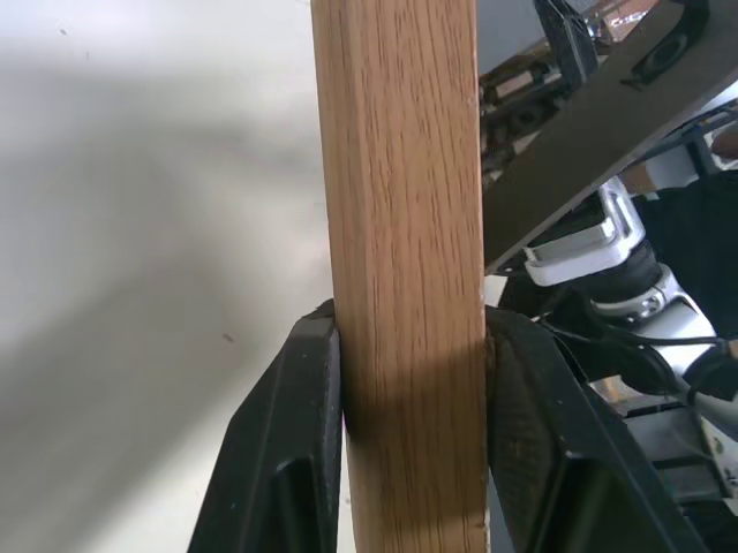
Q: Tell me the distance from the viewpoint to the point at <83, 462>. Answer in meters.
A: 0.143 m.
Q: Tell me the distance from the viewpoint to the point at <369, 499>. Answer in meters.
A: 0.086 m.
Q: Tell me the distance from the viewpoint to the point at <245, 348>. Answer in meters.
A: 0.213 m.
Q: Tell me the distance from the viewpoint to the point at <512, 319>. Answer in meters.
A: 0.087 m.
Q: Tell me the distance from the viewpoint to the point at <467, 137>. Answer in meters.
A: 0.082 m.
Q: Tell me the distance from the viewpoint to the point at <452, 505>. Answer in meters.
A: 0.085 m.
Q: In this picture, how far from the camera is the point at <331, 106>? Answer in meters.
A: 0.085 m.
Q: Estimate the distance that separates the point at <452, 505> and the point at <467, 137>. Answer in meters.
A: 0.068 m.
